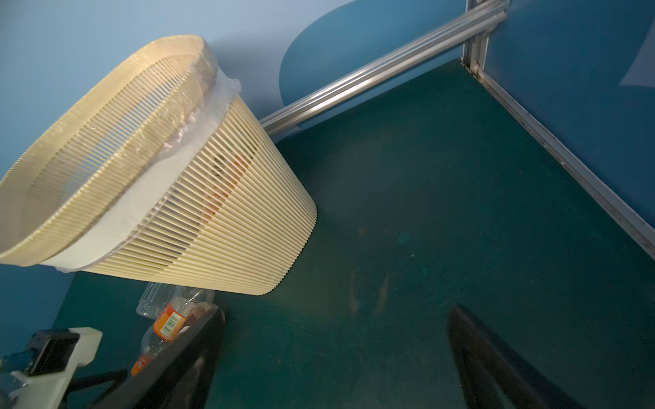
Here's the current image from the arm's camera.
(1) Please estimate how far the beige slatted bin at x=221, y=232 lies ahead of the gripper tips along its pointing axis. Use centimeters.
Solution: I'd say 15.1 cm.
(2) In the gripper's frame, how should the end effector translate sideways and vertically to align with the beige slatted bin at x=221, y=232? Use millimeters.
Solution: You'd move 118 mm left and 71 mm down.
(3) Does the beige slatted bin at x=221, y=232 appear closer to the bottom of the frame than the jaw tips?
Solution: No.
